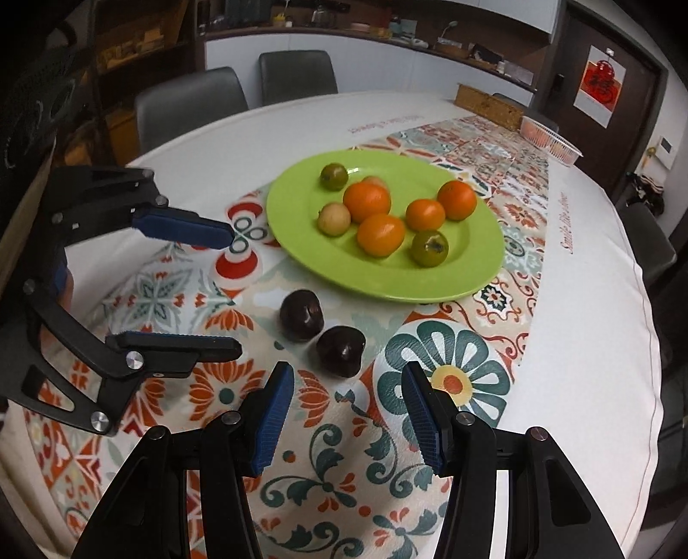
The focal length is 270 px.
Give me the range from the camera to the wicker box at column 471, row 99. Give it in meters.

0.700

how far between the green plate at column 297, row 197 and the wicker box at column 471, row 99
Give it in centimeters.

93.9

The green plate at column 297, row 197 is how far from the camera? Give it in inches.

8.8

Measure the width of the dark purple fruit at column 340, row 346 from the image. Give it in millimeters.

25

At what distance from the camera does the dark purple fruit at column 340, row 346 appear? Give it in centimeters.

13.9

